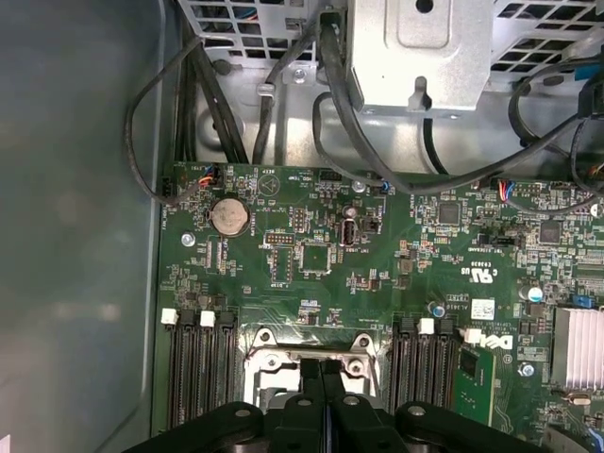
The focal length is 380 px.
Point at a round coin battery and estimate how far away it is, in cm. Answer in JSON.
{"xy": [229, 217], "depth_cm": 20.5}
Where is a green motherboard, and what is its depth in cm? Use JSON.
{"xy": [311, 255], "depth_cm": 21.1}
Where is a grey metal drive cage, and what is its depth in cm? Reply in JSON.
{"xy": [426, 46], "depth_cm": 12.8}
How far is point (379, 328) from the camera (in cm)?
21.1
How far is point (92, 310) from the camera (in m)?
0.152
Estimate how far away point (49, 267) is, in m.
0.123
